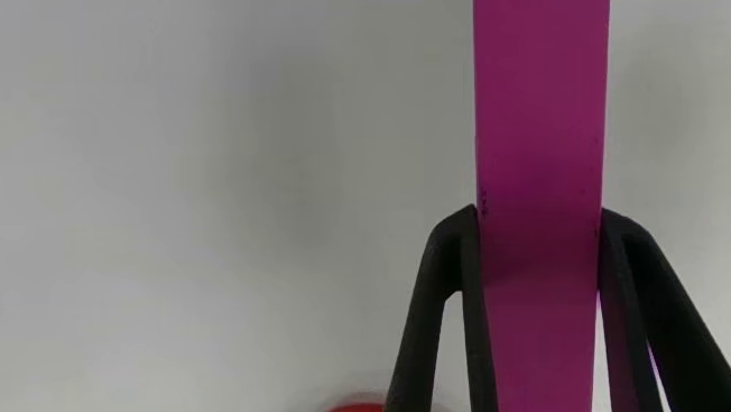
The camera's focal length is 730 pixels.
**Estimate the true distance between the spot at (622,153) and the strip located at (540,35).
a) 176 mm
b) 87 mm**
b)

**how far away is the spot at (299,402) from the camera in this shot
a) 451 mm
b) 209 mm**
b)

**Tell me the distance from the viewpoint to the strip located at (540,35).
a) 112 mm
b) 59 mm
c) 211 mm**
a)

